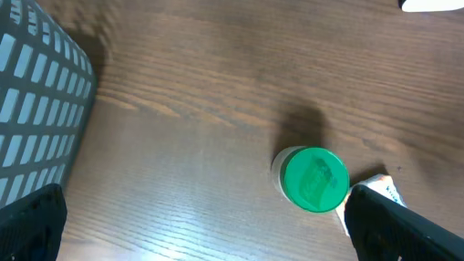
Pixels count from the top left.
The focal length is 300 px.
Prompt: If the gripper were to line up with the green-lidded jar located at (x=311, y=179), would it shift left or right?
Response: right

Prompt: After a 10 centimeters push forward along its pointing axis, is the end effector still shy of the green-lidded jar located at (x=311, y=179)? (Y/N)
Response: Y

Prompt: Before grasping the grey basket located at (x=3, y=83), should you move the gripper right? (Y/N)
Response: N

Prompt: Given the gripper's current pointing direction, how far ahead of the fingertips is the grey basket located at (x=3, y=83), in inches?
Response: 4.7 inches

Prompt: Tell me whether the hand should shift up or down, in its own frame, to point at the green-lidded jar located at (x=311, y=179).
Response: down

